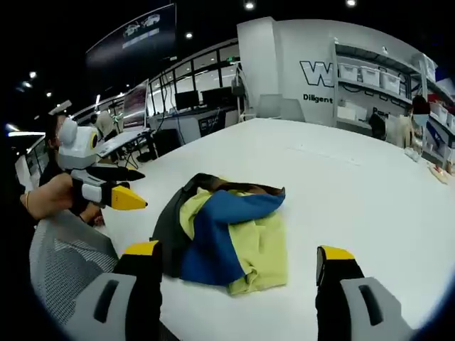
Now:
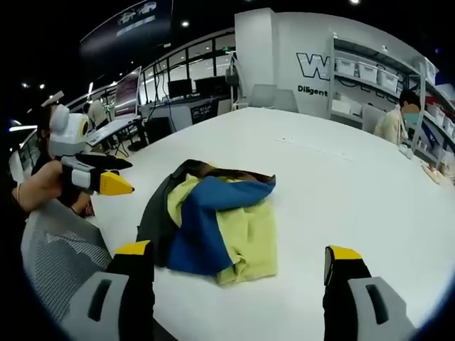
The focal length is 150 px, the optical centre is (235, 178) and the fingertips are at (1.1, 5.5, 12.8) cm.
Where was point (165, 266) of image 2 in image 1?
[177, 277]
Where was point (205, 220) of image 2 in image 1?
[218, 233]
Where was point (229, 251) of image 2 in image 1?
[242, 262]
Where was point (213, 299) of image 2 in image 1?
[224, 307]
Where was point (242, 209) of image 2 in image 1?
[253, 221]
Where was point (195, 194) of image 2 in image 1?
[207, 207]
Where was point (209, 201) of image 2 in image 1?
[221, 214]
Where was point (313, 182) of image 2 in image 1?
[322, 192]
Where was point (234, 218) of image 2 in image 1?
[246, 231]
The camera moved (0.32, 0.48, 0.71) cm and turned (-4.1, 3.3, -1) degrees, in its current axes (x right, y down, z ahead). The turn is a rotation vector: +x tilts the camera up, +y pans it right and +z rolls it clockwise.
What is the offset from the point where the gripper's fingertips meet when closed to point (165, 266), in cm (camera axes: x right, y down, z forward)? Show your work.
Same point in image 1: (177, 277)
Lens distortion: too large to triangulate
Depth by eye ≈ 16.9 cm
Right of the camera ≈ -10.0 cm
Down from the camera ≈ 12.6 cm
From the fingertips = (right, down, depth) - fingertips = (-10.0, 12.6, 16.9) - (1.1, 5.5, 12.8) = (-11.1, 7.1, 4.1) cm
Is that point where the fingertips would close? no
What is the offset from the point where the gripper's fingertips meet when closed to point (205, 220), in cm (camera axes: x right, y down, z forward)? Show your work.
Same point in image 1: (218, 233)
Lens distortion: small
Corrected for the turn = (218, 233) rotated by (4.1, -3.3, 1) degrees = (209, 221)
Parallax in x = 209 - 205 = 4 px, too small to triangulate
Depth by eye ≈ 16.9 cm
Right of the camera ≈ -3.5 cm
Down from the camera ≈ 5.0 cm
From the fingertips = (right, down, depth) - fingertips = (-3.5, 5.0, 16.9) - (1.1, 5.5, 12.8) = (-4.6, -0.5, 4.1) cm
Is that point where the fingertips would close? no
